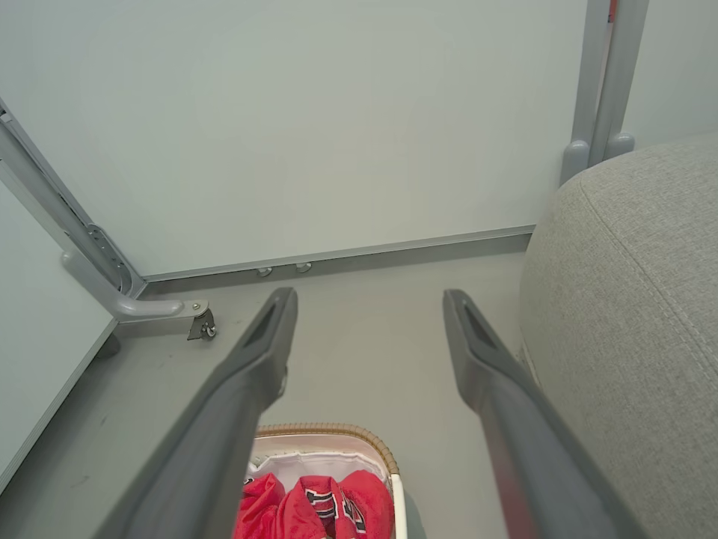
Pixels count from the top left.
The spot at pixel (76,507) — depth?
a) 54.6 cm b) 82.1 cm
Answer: a)
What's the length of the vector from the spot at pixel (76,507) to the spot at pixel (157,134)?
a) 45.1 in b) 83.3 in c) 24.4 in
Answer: c)
